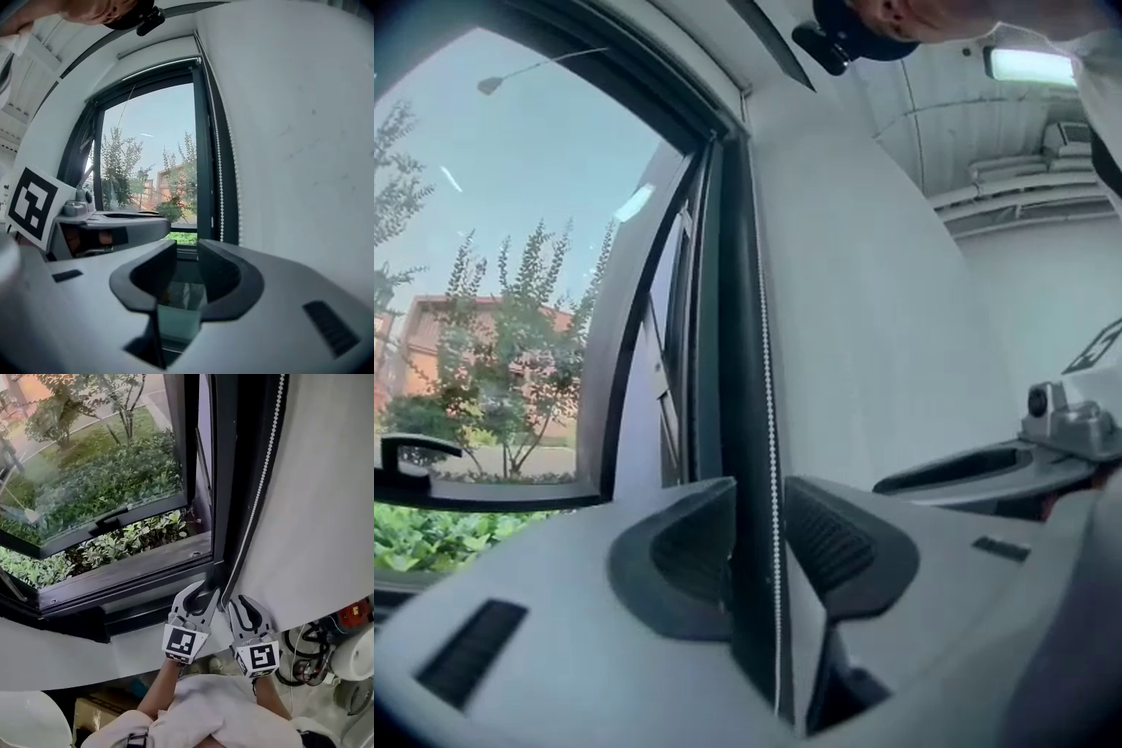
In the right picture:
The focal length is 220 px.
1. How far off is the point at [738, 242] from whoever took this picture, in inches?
11.1 inches
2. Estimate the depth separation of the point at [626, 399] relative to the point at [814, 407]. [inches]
4.8 inches
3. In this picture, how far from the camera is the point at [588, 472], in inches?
11.8 inches
